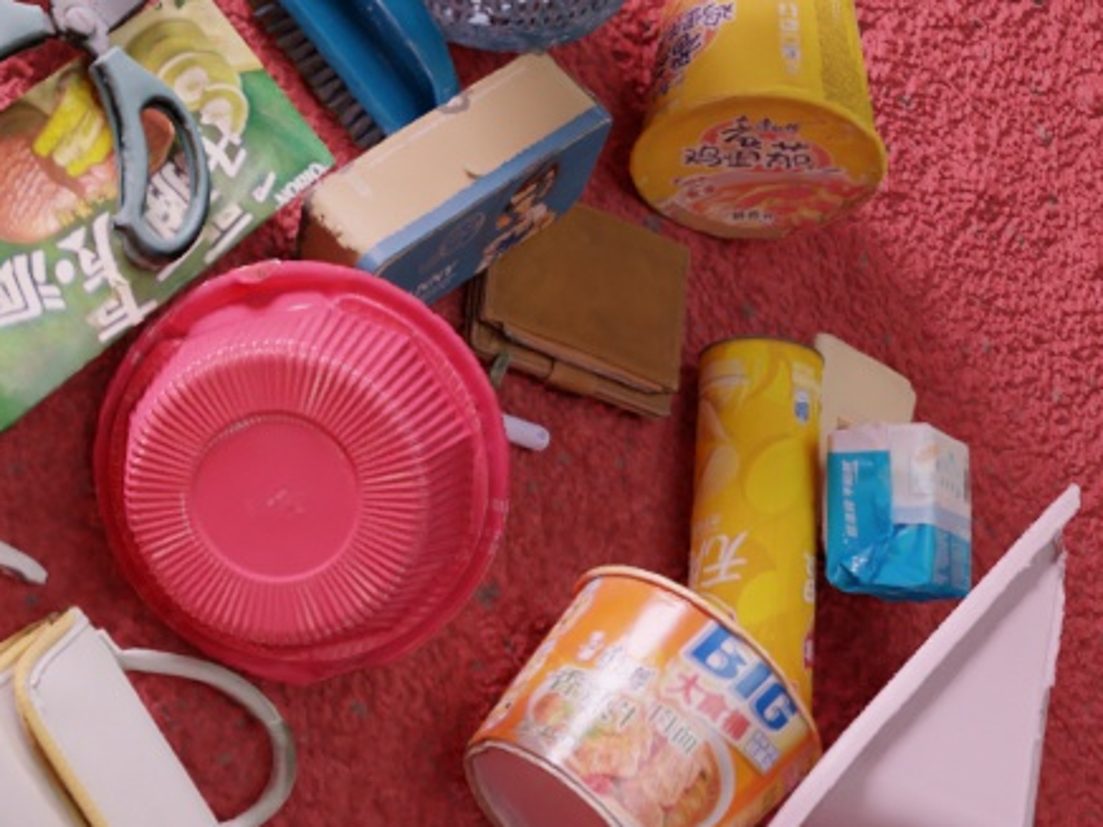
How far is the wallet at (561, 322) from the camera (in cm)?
123.4
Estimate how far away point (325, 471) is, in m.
0.99
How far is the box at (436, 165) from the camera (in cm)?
114.7
